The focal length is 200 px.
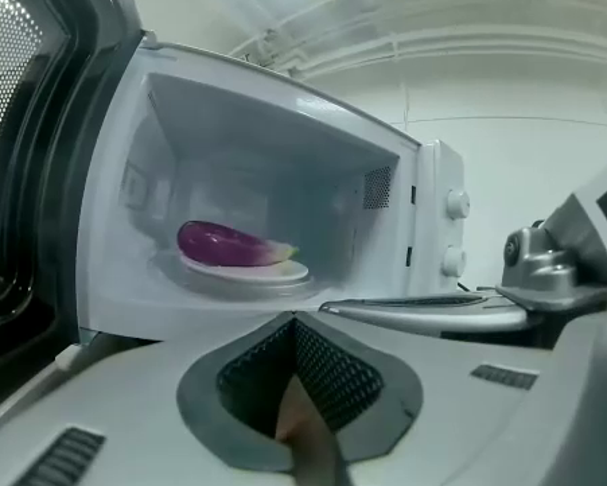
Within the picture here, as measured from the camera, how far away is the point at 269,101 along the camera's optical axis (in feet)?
0.481

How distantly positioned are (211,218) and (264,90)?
0.288 metres

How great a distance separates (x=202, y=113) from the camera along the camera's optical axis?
169 millimetres

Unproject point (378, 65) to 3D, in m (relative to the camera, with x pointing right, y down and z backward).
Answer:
(0.950, -2.107, -1.801)

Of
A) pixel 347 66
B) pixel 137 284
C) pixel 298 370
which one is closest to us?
pixel 298 370

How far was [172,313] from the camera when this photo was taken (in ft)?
0.448

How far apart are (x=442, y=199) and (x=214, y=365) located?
27.5cm

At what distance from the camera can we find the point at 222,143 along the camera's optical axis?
0.269m

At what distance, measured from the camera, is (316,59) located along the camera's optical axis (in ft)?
5.581

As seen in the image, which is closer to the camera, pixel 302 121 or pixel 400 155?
pixel 302 121

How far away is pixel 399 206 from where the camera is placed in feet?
0.757

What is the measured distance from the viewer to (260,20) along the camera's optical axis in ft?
4.945

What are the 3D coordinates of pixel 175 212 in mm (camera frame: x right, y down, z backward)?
(-241, -52, -340)

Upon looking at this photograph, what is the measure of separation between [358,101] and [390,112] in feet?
1.419

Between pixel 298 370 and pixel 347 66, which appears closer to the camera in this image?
pixel 298 370

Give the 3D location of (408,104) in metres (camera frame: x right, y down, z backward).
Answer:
(1.125, -1.407, -1.676)

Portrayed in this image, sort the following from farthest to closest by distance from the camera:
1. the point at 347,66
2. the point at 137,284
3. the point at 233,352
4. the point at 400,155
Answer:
the point at 347,66, the point at 400,155, the point at 137,284, the point at 233,352

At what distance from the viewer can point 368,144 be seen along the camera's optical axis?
8.05 inches

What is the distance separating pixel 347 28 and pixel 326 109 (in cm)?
268.1

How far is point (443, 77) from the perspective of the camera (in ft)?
4.778

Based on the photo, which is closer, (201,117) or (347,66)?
(201,117)

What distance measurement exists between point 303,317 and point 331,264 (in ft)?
0.771

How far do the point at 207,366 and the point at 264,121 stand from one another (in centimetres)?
20.5
